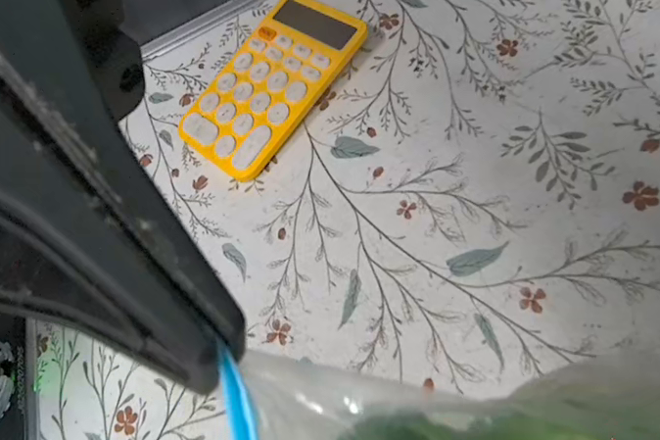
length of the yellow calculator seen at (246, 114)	5 in
